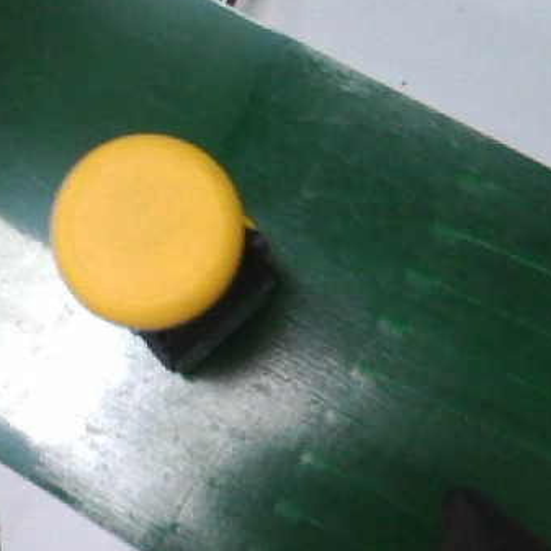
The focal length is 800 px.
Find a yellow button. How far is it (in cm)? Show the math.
Position in the image: (147, 213)
Edges: (147, 134), (147, 329)
Size in pixels = 329 - 134 = 195 px
True size ~ 3.7 cm
Distance from the camera = focal length * true size / size in pixels = 800 * 3.7 / 195 = 15.2 cm
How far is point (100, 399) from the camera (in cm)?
22.0
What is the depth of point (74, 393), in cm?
22.1
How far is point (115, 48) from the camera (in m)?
0.23
